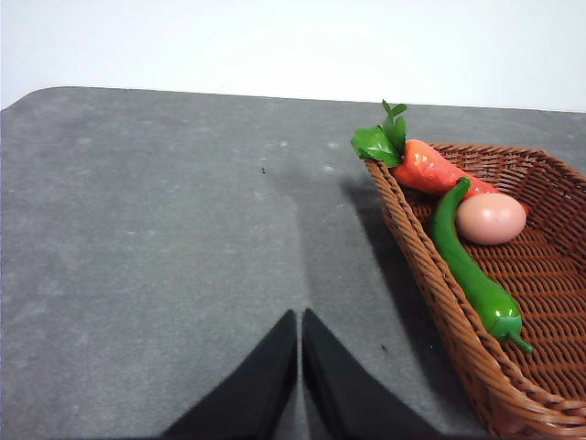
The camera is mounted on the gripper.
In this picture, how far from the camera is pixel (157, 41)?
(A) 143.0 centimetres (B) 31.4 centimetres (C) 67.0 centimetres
(C)
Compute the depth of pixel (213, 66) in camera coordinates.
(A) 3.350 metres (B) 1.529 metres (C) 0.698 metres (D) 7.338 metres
(C)
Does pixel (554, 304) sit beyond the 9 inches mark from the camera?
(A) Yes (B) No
(A)
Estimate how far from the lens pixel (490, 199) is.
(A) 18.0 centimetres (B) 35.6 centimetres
(B)
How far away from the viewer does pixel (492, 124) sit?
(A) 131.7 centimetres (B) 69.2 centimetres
(B)
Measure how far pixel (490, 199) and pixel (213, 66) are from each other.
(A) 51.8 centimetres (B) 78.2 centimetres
(A)
